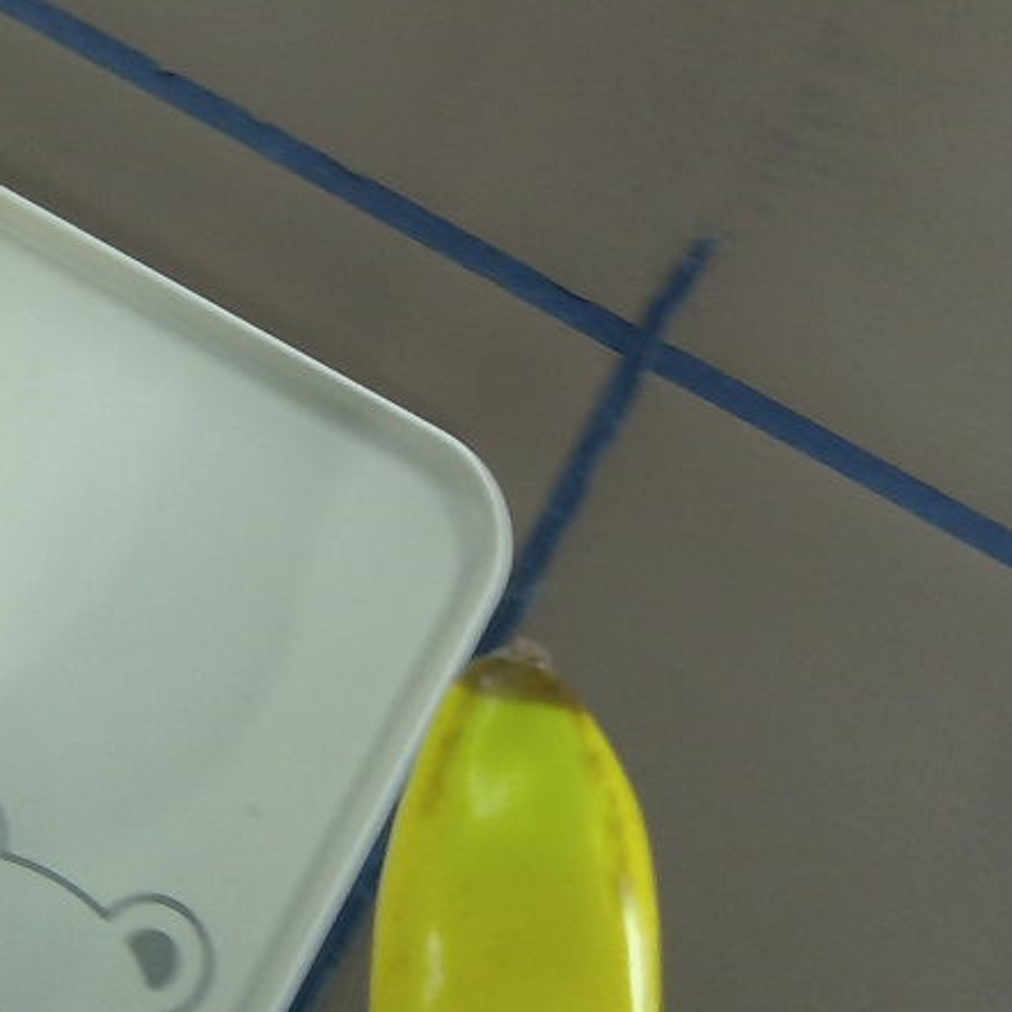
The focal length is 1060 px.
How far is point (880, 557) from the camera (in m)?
0.310
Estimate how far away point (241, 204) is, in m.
0.327
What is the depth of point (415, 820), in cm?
16.0
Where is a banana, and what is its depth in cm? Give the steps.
Location: (514, 910)
Endpoints: (388, 849), (649, 849)
Size in pixels = 649 - 388 = 261 px
Actual size ~ 3.9 cm
Depth = focal length * actual size / size in pixels = 1060 * 3.9 / 261 = 15.8 cm
